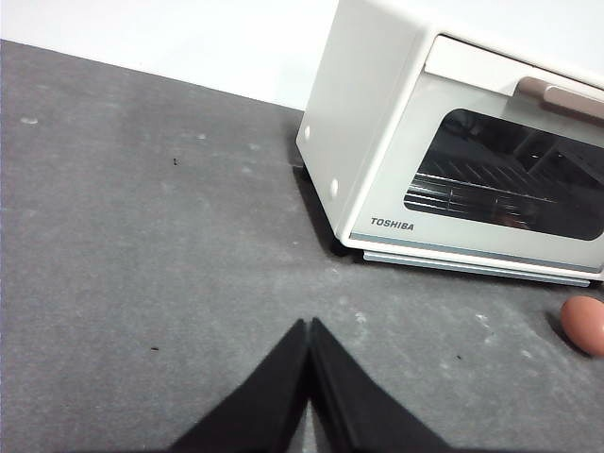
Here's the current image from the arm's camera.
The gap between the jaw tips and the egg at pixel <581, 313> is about 36.5 centimeters.
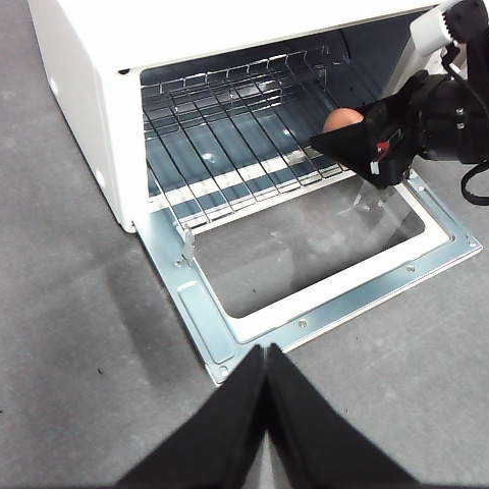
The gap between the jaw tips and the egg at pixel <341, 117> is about 35.5 centimeters.
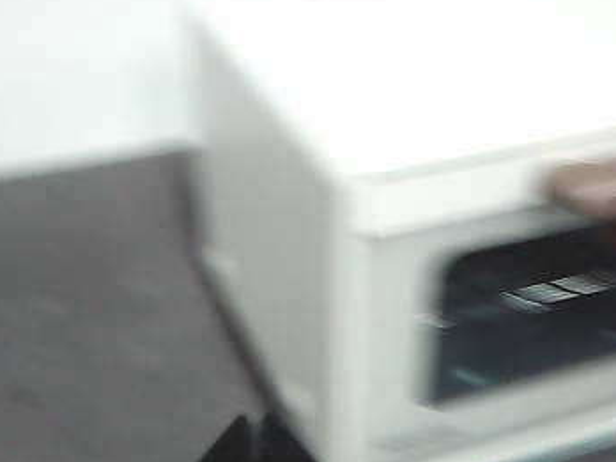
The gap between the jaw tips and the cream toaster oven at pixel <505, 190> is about 21.7 centimeters.
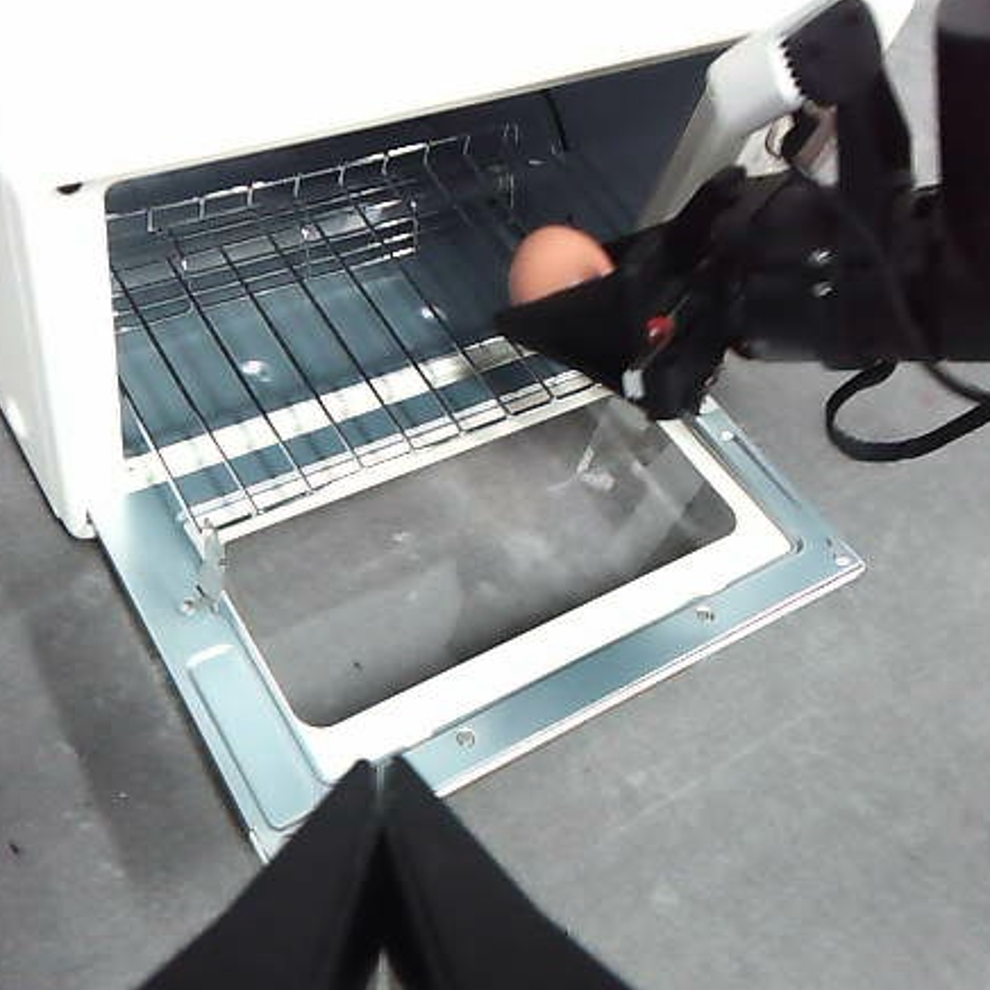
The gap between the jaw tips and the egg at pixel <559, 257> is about 35.6 centimeters.
